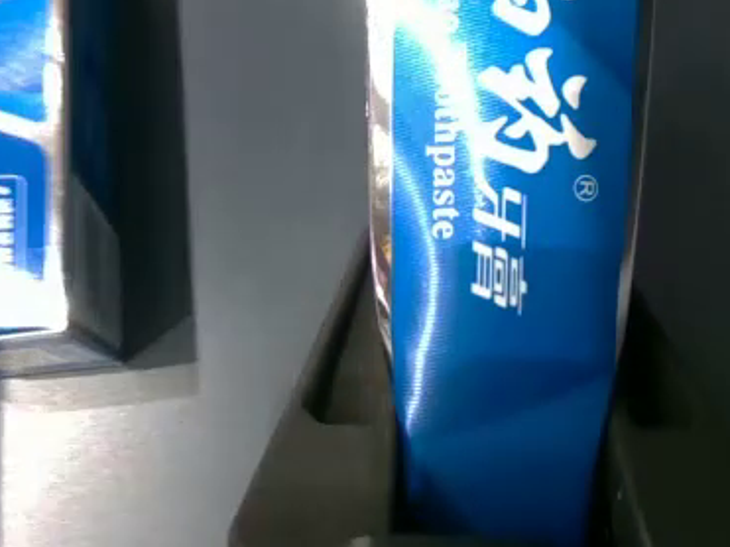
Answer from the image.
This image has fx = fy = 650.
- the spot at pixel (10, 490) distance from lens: 15.3 cm
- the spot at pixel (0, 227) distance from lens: 12.2 cm
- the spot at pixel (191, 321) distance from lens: 16.5 cm
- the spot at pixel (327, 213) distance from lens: 17.8 cm
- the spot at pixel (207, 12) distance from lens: 19.3 cm
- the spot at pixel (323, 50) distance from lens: 19.0 cm
